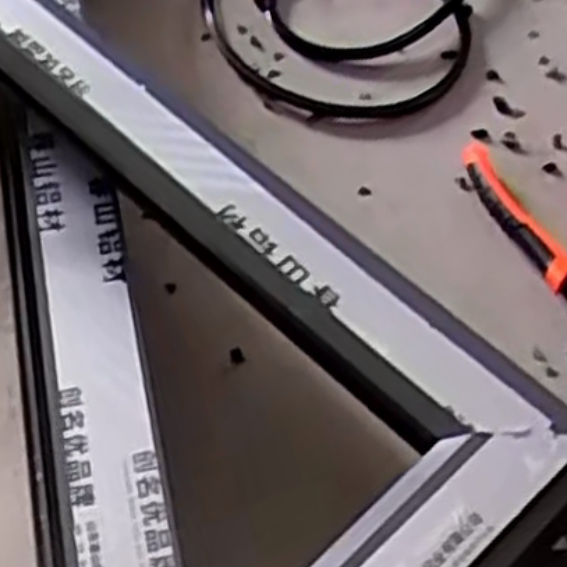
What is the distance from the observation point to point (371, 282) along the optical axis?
430 millimetres

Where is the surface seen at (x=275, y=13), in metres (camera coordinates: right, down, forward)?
(-0.006, -0.199, 0.746)

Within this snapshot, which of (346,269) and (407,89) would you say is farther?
(407,89)

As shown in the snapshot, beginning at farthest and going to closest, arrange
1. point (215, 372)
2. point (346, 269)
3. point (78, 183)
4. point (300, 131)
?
point (300, 131), point (215, 372), point (78, 183), point (346, 269)

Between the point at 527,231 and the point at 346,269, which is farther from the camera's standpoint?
the point at 527,231

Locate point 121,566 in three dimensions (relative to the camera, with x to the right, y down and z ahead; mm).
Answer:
(-70, 123, 441)

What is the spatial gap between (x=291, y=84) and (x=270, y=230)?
0.290 meters

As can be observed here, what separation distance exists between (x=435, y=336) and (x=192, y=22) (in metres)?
0.413

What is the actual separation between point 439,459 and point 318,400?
0.224 m

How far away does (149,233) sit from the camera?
2.027 feet

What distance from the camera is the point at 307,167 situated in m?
0.665

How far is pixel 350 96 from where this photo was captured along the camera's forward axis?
701 mm

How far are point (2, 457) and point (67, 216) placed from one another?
0.139 m

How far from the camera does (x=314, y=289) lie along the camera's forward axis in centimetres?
43.1

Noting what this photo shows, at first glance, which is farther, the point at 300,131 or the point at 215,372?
the point at 300,131

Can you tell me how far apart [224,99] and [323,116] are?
0.068 metres

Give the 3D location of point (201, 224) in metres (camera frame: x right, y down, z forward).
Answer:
(-0.037, -0.026, 0.458)

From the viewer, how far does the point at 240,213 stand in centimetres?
45.0

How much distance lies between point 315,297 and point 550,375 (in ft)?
0.732

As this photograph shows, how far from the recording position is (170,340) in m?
0.611

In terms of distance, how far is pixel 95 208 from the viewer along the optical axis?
54.3 centimetres

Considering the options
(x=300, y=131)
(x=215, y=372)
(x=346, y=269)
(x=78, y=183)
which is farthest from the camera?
(x=300, y=131)

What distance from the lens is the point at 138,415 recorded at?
0.477 meters
